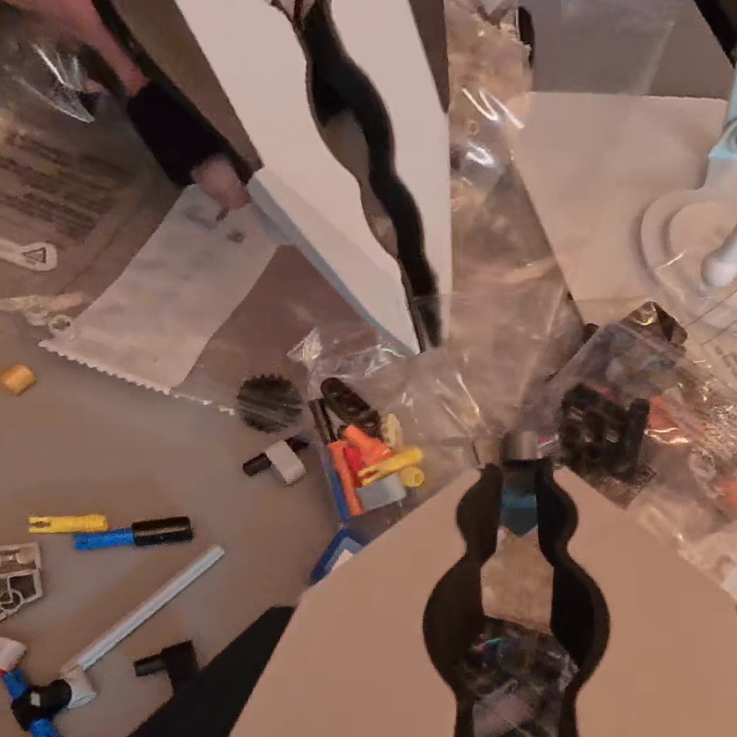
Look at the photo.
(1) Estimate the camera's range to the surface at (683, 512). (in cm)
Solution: That's 20.6 cm.
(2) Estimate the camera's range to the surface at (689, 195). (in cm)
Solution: That's 35.6 cm.
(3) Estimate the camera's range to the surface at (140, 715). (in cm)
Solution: That's 20.4 cm.
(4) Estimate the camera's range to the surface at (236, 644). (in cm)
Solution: That's 8.8 cm.
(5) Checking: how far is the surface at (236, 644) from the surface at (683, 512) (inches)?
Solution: ~6.5 in
